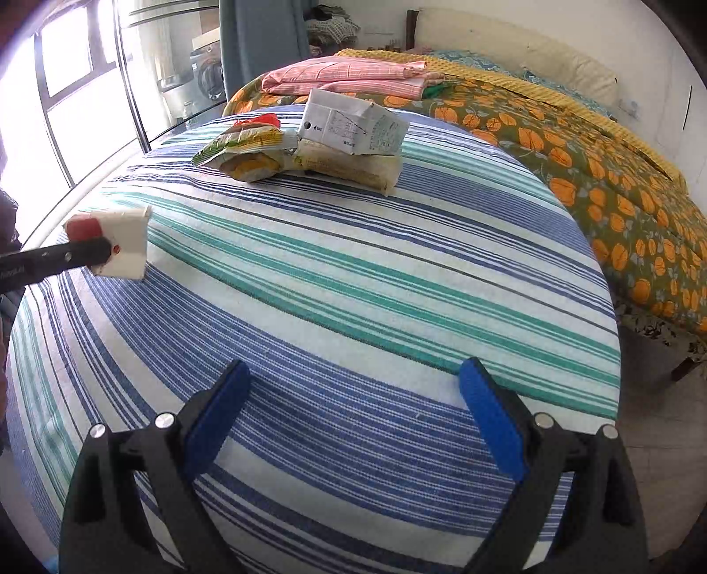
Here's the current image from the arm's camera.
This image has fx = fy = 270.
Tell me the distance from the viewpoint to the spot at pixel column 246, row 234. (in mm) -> That's 176 millimeters.
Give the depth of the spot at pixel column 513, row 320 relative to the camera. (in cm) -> 13.1 centimeters.
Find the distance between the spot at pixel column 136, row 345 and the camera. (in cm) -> 12.1 centimeters or so.
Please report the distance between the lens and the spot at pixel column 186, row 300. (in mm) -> About 142 millimeters.
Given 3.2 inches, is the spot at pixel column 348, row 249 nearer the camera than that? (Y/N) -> N.
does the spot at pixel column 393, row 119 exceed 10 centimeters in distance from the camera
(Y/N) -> Y.
